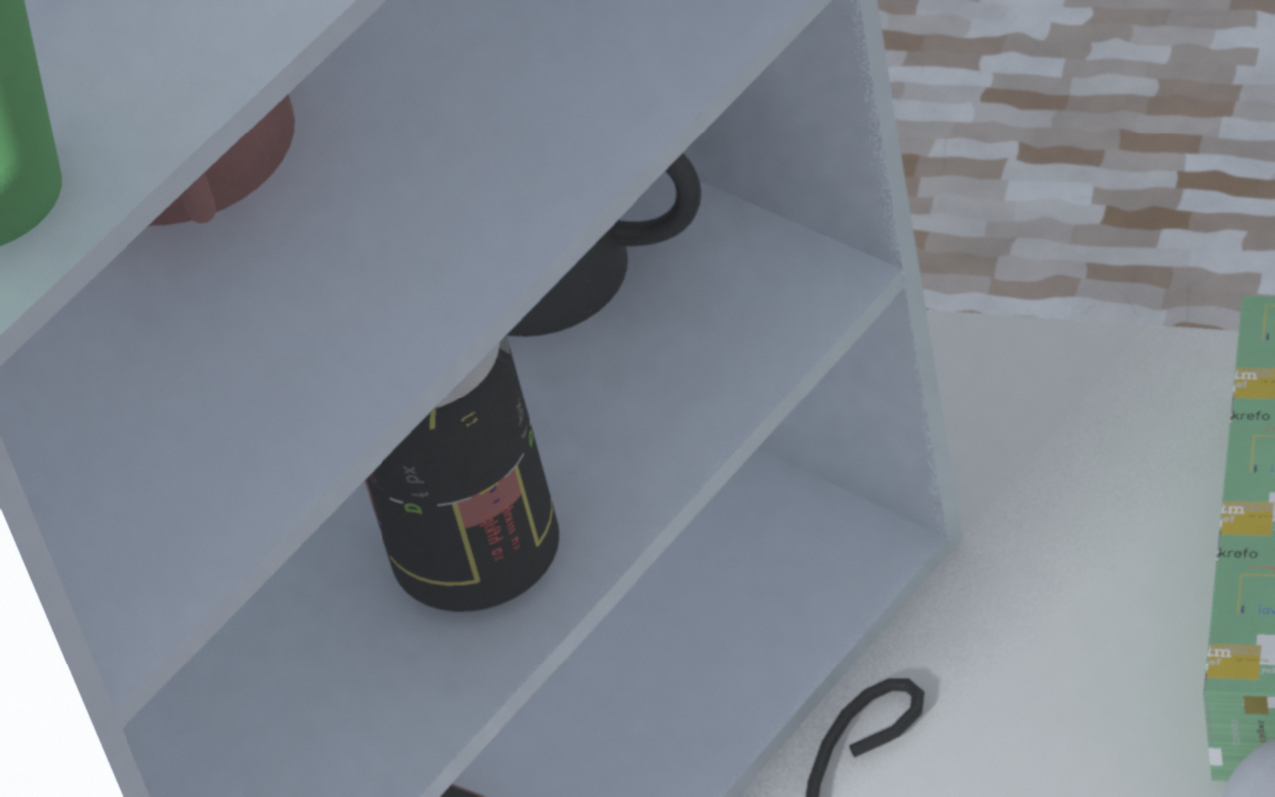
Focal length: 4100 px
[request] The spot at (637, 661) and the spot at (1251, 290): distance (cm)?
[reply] about 144 centimetres
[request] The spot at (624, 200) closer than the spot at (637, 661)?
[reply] yes
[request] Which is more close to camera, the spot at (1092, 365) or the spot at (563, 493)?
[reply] the spot at (563, 493)
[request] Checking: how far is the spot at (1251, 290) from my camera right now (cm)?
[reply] about 306 centimetres
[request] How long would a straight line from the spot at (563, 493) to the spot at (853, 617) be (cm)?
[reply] about 20 centimetres
